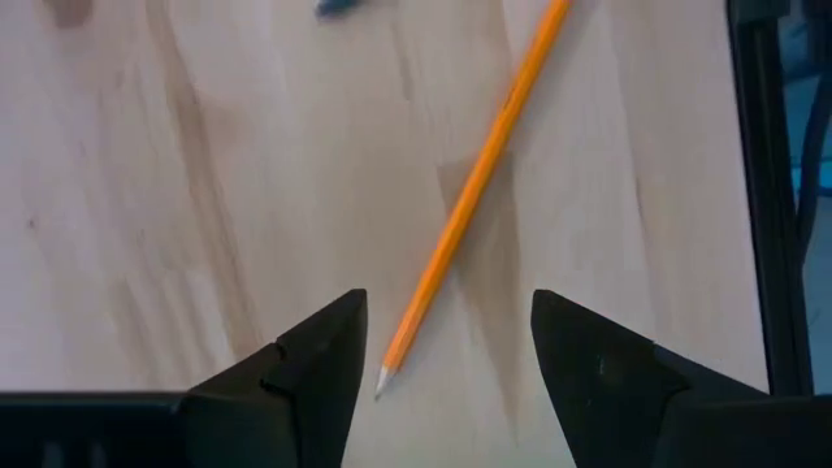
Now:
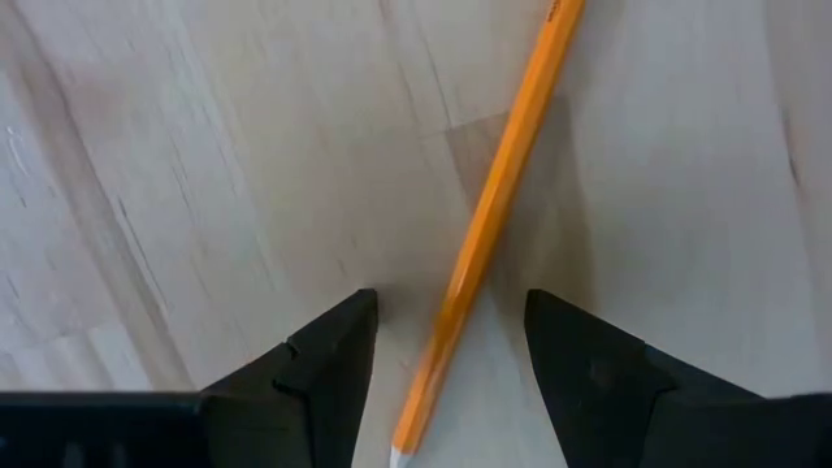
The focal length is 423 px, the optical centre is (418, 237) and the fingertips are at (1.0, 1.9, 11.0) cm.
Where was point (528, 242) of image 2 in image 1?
[480, 242]
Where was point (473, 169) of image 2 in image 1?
[451, 192]
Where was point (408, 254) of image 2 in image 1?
[404, 240]
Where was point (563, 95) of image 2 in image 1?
[509, 152]
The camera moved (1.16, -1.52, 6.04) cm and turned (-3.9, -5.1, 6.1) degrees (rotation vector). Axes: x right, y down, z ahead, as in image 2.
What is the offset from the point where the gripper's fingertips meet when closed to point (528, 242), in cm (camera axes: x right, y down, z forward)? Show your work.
Match in image 1: (480, 242)
Lens distortion: small
With the camera's turn undone = (480, 242) rotated by (3.9, 5.1, -6.1) degrees = (518, 204)
Shift in y = 204 − 242 = -38 px
Pixels from centre = 204 − 237 = -33 px
Depth = (focal length × move down − pixels from centre × move ahead) ÷ shift = (423 × (-1.52) − (-33) × 6.04) ÷ (-38) = (-642.96 − (-199.32)) ÷ (-38) = -443.64 ÷ (-38) = 11.7 cm
Right of the camera = (x − centre x) × depth ÷ focal length = (528 − 418) × 11.7 ÷ 423 = 3.0 cm
Down from the camera = (y − centre y) × depth ÷ focal length = (242 − 237) × 11.7 ÷ 423 = 0.1 cm
From the fingertips = (right, down, depth) − fingertips = (3.0, 0.1, 11.7) − (1.0, 1.9, 11.0) = (2.0, -1.8, 0.7) cm
Between the fingers? maybe
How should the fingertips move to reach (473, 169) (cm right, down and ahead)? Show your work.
Match in image 1: (451, 192)
Lens distortion: small, but the shift is too small to rely on once the turn is undone
Estimated depth ≈ 10.4 cm
Right of the camera = (x − centre x) × depth ÷ focal length = (473 − 418) × 10.4 ÷ 423 = 1.4 cm
Down from the camera = (y − centre y) × depth ÷ focal length = (169 − 237) × 10.4 ÷ 423 = -1.7 cm
From the fingertips = (right, down, depth) − fingertips = (1.4, -1.7, 10.4) − (1.0, 1.9, 11.0) = (0.4, -3.6, -0.6) cm
Between the fingers? no
